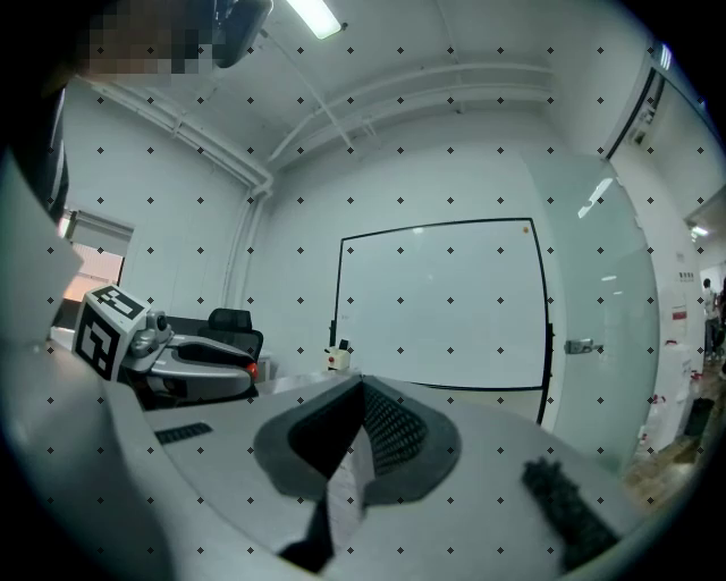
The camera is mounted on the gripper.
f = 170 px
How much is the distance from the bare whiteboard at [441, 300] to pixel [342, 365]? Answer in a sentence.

That's roughly 0.67 m.

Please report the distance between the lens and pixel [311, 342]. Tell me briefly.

1.53 m.

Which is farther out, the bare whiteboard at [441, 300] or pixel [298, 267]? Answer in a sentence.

Pixel [298, 267] is the more distant one.

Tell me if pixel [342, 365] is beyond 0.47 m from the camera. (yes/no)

Yes.

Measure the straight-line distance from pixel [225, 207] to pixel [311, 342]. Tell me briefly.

Close to 1.93 m.

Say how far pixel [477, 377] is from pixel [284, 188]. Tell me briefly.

Looks like 3.13 m.

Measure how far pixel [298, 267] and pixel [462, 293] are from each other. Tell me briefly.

About 1.56 m, straight-line.

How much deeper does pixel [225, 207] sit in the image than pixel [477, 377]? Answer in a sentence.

I'd say 0.92 m.

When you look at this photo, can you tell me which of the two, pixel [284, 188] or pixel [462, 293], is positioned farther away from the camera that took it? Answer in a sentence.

I'd go with pixel [284, 188].

